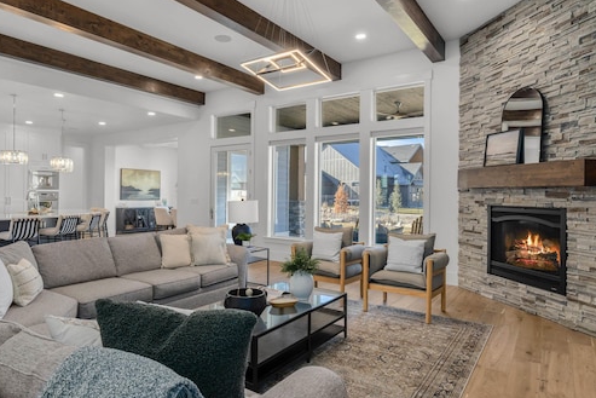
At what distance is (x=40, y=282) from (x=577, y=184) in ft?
14.6

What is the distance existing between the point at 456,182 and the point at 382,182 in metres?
1.07

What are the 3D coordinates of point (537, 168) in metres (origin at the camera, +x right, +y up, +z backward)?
(2.30, 0.29, -3.99)

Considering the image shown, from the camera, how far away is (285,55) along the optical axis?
3.46 meters

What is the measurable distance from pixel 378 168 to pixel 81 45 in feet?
14.5

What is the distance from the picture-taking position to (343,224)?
6.40 metres

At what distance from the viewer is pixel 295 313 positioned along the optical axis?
112 inches

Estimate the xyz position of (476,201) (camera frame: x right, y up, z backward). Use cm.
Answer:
(215, -3, -497)

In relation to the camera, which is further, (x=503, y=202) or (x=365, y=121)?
(x=365, y=121)

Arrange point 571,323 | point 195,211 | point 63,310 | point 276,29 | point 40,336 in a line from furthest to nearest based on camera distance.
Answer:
point 195,211
point 276,29
point 571,323
point 63,310
point 40,336

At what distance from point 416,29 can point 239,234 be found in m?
3.05

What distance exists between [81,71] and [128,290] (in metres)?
3.77

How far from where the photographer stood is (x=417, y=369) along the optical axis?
2.85m

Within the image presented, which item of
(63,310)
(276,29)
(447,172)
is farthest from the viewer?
(447,172)

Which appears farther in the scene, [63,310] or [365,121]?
[365,121]

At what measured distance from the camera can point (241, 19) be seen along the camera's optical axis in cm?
404

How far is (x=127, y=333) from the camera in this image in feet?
3.76

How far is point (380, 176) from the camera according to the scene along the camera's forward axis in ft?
19.8

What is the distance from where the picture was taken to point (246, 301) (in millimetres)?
2779

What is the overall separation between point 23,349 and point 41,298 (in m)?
2.18

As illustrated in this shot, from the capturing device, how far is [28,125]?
8683 millimetres

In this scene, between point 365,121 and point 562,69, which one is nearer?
point 562,69

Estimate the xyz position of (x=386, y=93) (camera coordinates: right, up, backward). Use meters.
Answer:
(1.29, 1.55, -5.95)
